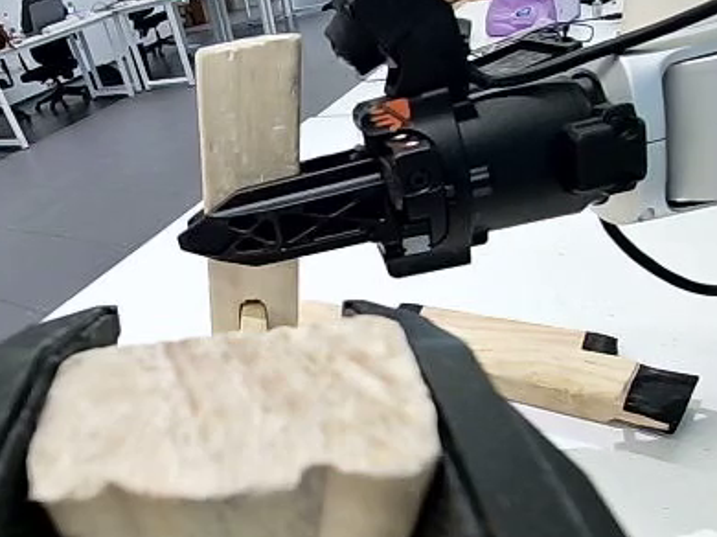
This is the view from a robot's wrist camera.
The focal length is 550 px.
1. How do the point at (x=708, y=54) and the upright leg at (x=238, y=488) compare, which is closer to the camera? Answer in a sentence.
Of the upright leg at (x=238, y=488) and the point at (x=708, y=54), the one nearer the lens is the upright leg at (x=238, y=488).
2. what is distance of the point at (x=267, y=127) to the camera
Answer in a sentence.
From the look of it, the point at (x=267, y=127) is 19.7 cm from the camera.
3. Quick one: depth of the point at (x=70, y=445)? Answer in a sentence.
In camera coordinates, the point at (x=70, y=445) has a depth of 5.5 cm.
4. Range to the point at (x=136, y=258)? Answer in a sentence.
The range from the camera to the point at (x=136, y=258) is 59.9 cm.
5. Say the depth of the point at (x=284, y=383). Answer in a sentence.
The point at (x=284, y=383) appears at a camera distance of 6.5 cm.
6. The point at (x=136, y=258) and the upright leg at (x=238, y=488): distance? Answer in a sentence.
The actual distance between the point at (x=136, y=258) and the upright leg at (x=238, y=488) is close to 59.6 cm.
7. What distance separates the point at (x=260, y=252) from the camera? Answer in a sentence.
The estimated depth of the point at (x=260, y=252) from the camera is 20.1 cm.
